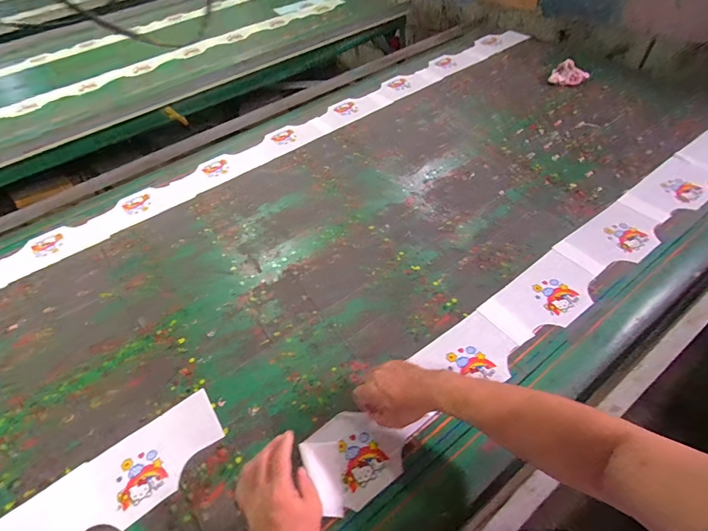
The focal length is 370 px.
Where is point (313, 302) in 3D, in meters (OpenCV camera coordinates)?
(-0.087, 0.080, 0.800)

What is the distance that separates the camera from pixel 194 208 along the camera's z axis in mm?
1033

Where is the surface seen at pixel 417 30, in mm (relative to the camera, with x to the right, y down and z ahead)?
(409, -1512, 2371)

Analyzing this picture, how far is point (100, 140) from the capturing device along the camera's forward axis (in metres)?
1.61

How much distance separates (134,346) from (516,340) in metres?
0.77

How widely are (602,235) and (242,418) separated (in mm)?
844

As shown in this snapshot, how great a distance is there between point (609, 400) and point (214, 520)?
666mm

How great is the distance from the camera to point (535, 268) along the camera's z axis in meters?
0.80

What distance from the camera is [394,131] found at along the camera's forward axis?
1.19 meters

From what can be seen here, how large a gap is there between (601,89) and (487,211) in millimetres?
636

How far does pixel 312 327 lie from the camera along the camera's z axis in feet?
2.49

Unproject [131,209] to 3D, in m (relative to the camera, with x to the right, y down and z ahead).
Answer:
(-0.622, -0.156, 1.030)

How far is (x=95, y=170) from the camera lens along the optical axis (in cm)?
164.8

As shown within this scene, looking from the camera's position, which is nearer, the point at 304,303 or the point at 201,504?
the point at 201,504

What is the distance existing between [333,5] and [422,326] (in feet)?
6.10

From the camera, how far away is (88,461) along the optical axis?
630 mm

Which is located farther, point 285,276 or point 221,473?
point 285,276

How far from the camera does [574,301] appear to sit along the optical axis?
2.446 ft

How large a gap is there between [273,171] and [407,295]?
57.4 cm

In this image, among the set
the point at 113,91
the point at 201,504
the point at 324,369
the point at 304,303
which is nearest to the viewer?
the point at 201,504

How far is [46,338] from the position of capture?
0.80 meters

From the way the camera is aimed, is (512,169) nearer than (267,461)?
No

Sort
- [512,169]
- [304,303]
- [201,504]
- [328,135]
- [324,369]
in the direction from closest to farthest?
[201,504] → [324,369] → [304,303] → [512,169] → [328,135]
